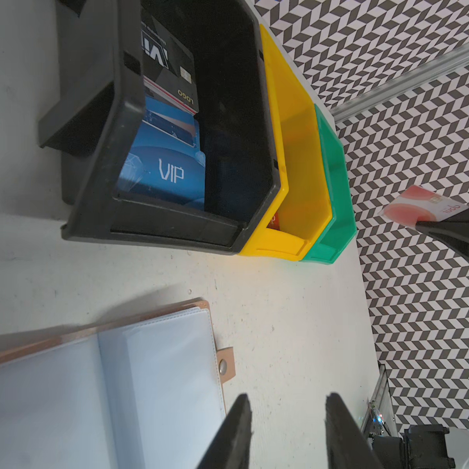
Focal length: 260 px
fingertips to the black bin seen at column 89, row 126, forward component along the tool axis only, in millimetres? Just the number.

72

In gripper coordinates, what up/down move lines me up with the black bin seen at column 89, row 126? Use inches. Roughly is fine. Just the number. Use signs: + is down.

-3

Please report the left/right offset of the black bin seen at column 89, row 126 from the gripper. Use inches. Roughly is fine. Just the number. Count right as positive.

-3

